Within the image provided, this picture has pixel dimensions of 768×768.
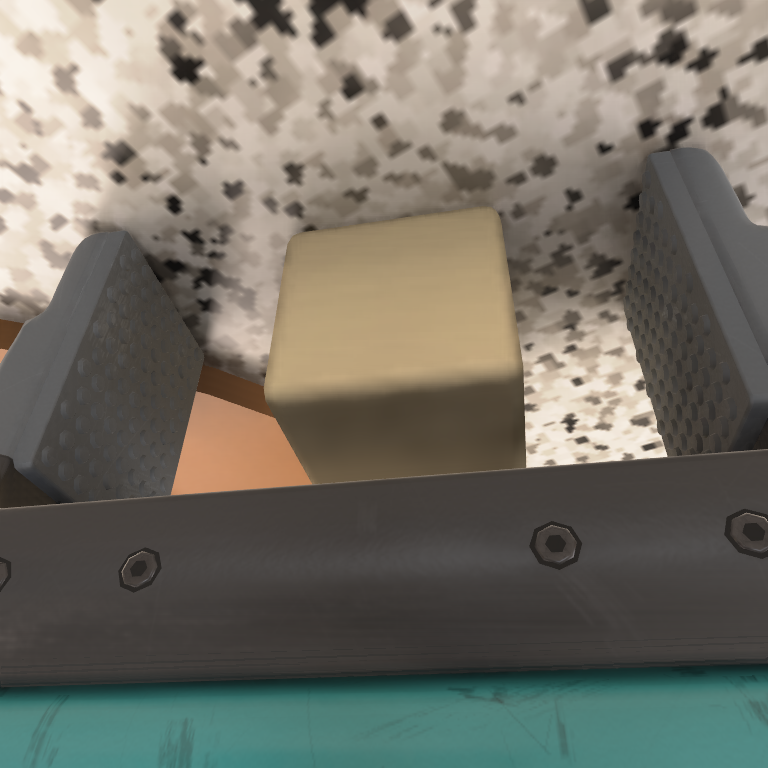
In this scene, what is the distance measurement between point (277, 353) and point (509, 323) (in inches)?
1.43

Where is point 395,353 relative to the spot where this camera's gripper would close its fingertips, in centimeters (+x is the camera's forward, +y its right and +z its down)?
(-3.2, 0.1, 1.8)

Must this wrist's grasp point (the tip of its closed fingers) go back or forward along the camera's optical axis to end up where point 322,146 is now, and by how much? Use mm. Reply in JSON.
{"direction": "back", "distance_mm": 22}

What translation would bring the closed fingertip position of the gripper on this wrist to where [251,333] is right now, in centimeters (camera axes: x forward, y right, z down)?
(1.5, -3.1, 1.1)

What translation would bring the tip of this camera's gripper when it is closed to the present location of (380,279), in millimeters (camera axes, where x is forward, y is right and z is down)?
(-22, -2, 5)

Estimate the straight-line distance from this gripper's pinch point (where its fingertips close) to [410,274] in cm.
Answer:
2.3

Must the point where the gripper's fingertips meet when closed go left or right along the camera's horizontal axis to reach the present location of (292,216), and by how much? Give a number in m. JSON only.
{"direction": "left", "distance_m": 0.018}

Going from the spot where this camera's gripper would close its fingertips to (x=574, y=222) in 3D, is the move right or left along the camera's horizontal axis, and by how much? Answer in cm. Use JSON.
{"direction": "right", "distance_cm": 3.4}

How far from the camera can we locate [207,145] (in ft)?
0.354

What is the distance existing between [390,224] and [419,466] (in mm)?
44

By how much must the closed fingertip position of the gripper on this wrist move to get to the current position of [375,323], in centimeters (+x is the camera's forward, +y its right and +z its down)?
(-2.8, -0.2, 1.3)

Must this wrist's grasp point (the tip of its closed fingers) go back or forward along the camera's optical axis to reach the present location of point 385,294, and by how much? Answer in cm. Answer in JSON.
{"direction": "back", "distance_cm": 2.4}

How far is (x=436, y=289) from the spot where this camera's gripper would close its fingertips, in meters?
0.028

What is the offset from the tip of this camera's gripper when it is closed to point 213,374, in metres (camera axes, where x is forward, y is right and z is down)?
(0.024, -0.042, 0.021)

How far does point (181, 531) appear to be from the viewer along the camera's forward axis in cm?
7.0

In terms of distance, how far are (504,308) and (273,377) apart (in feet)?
0.122

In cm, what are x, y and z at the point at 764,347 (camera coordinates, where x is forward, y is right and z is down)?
(7.9, 4.7, -0.4)

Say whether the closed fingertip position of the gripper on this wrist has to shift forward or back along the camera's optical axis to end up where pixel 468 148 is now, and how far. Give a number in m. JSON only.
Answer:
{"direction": "back", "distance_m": 0.022}

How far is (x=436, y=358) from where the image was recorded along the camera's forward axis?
95 millimetres

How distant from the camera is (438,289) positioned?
0.340 feet
